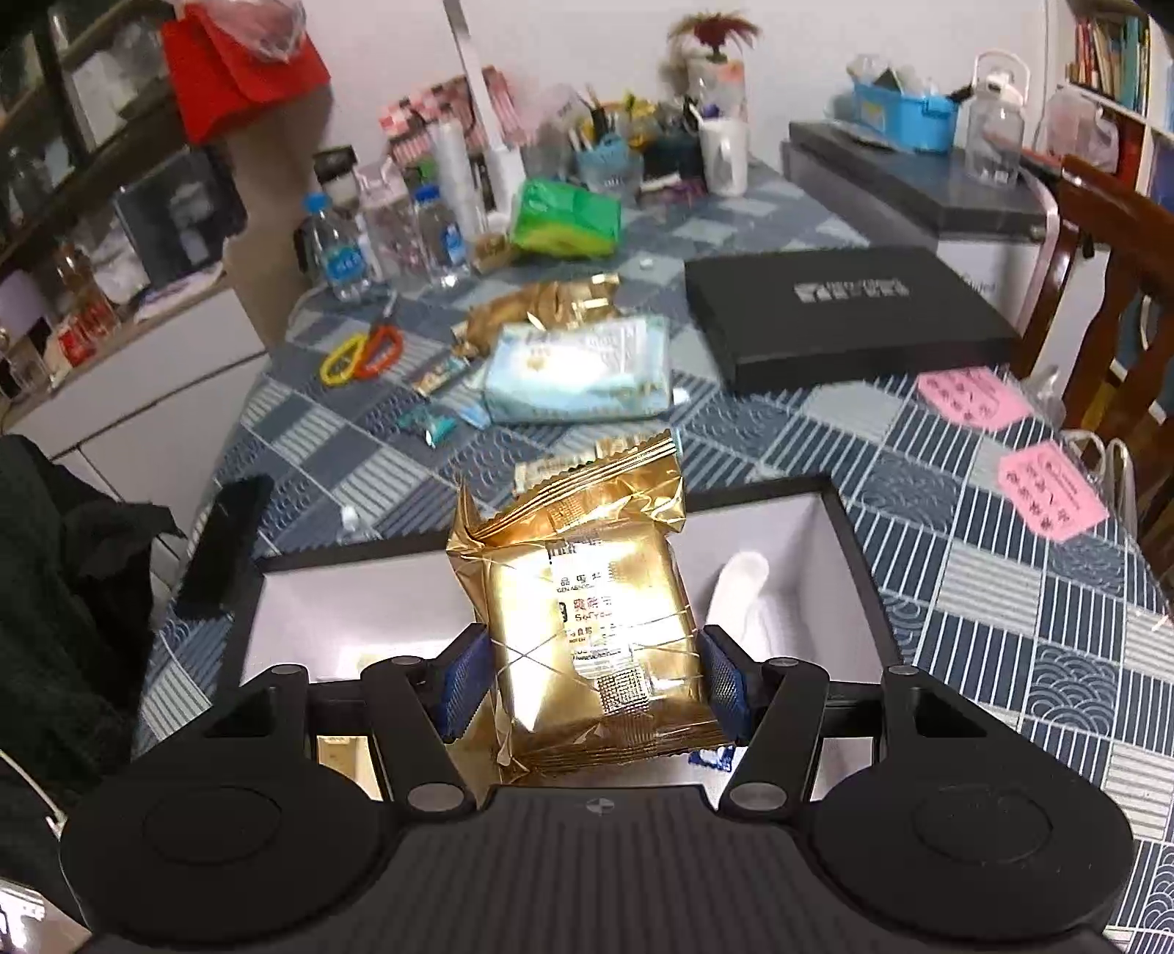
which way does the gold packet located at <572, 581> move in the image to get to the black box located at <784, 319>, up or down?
up
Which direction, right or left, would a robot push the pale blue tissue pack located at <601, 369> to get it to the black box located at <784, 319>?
right
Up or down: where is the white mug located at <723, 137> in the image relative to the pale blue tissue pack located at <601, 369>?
up
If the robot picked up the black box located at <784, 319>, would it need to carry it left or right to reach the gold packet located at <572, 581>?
left
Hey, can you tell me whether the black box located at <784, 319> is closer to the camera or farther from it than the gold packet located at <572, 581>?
farther
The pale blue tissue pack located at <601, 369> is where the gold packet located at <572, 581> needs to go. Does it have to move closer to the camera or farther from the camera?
farther
